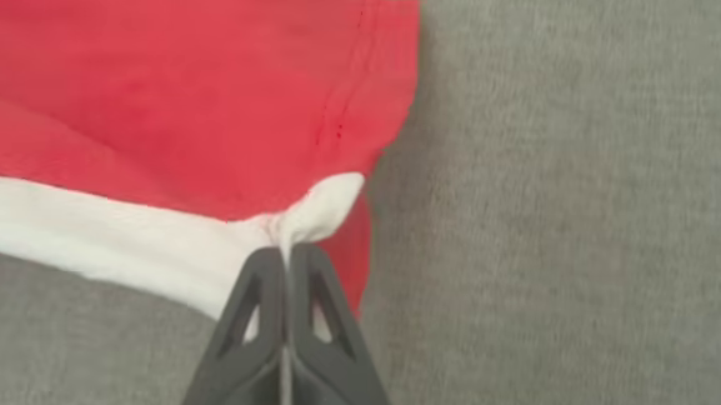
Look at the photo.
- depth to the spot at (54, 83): 21.8 cm.
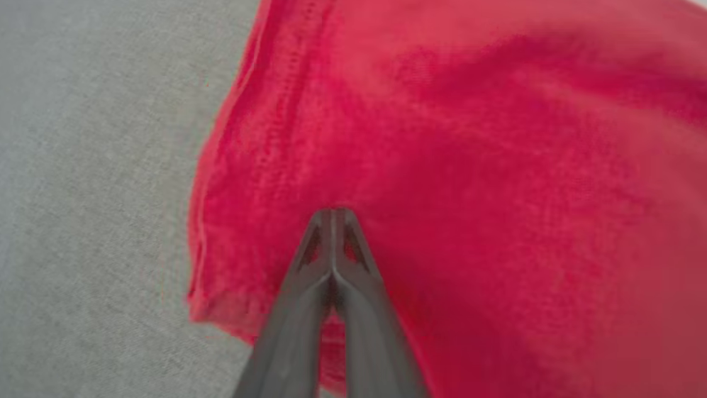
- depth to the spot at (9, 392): 13.8 cm.
